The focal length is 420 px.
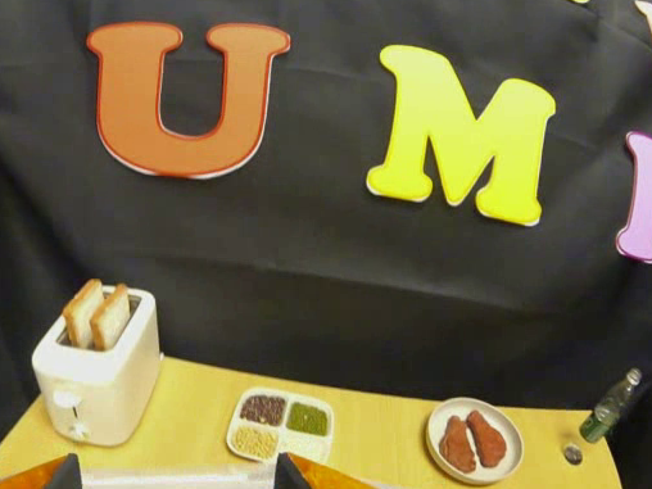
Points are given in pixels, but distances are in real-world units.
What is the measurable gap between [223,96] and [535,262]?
647mm

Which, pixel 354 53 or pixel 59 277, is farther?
pixel 59 277

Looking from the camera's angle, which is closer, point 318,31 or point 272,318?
point 318,31

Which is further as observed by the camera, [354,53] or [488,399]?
[488,399]

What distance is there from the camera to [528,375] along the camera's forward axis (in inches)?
31.66

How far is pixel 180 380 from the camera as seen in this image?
0.60 metres

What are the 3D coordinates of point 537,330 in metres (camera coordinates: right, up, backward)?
(0.460, -0.178, -0.770)

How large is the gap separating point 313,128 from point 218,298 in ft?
1.19

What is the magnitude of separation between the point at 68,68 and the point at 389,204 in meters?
0.60

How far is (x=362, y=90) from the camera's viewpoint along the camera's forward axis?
2.009ft

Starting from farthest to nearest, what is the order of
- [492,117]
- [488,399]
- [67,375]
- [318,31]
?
[488,399] → [492,117] → [318,31] → [67,375]

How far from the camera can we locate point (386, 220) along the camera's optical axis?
68.5 centimetres

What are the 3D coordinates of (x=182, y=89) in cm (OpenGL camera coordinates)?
(-20.7, 28.8, -58.5)

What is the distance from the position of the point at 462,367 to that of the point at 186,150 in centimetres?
70.8

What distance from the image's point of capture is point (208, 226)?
2.137 ft

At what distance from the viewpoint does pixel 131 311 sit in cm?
52.6

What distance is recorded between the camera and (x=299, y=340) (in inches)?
29.07

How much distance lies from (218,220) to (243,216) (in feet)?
0.13

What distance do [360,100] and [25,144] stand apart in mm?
571

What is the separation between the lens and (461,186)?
26.67 inches

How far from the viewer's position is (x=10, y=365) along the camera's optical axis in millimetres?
685

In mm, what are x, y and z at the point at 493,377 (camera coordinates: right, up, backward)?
(388, -304, -809)

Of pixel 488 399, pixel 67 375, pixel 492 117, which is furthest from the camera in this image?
pixel 488 399
